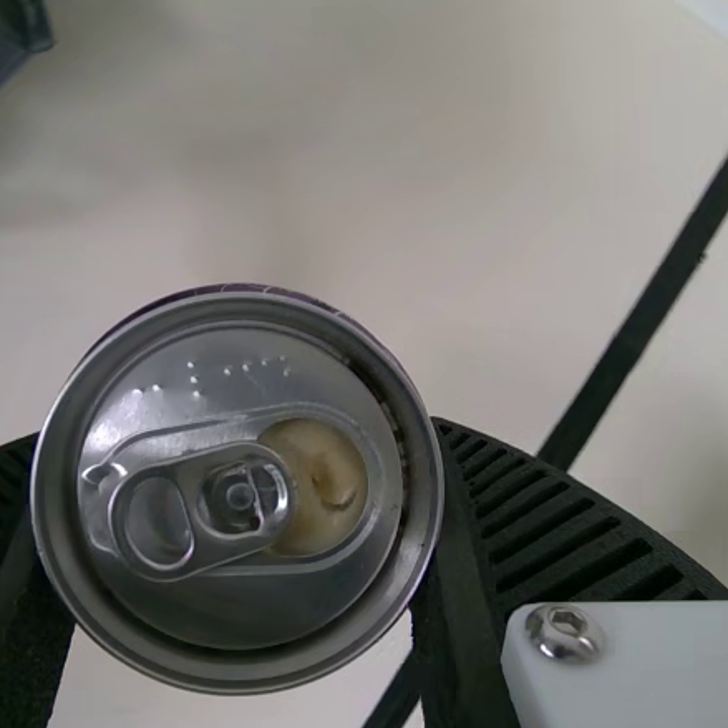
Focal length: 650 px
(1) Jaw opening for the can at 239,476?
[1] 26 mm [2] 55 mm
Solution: [2] 55 mm
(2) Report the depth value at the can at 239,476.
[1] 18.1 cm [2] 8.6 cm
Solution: [2] 8.6 cm
